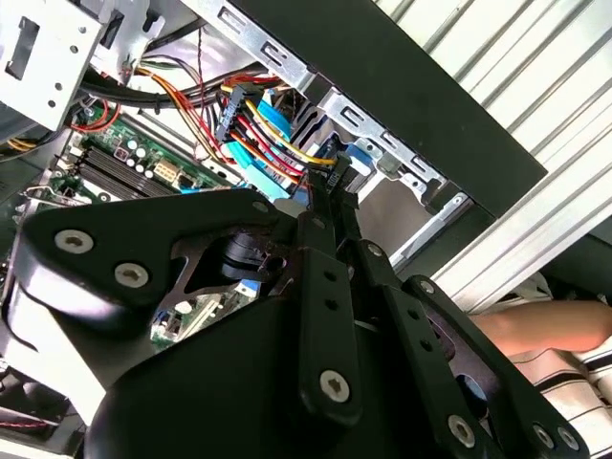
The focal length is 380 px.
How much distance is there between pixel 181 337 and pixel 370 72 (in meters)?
0.410

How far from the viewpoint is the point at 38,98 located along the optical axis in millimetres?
182

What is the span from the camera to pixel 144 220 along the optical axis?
0.083 m

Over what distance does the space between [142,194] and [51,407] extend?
8.46 inches

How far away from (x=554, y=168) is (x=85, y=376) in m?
0.457

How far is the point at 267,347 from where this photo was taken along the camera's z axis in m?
0.073

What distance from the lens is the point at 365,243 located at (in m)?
0.129

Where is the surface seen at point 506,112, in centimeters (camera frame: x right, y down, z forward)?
(19.6, -11.2, 36.4)

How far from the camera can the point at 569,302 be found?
493mm

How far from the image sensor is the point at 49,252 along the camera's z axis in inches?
2.54

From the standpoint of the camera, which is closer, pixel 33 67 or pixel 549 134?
pixel 33 67

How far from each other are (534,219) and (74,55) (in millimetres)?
454

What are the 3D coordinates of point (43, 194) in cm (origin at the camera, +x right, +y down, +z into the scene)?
(-24.5, -3.1, 35.2)

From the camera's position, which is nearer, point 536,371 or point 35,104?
point 35,104

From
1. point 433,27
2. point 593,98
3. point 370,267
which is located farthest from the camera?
point 593,98

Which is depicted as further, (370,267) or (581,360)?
(581,360)

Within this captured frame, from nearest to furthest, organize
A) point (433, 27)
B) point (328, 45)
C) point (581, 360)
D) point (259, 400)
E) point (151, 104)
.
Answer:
point (259, 400) < point (328, 45) < point (151, 104) < point (433, 27) < point (581, 360)

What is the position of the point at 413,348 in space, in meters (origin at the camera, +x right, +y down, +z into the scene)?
(0.023, 0.026, 0.081)

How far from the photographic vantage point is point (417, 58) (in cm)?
17.0

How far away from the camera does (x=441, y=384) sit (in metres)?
0.074

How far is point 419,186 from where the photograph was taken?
0.221m

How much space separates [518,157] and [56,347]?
0.212m

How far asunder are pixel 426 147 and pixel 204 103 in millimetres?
178
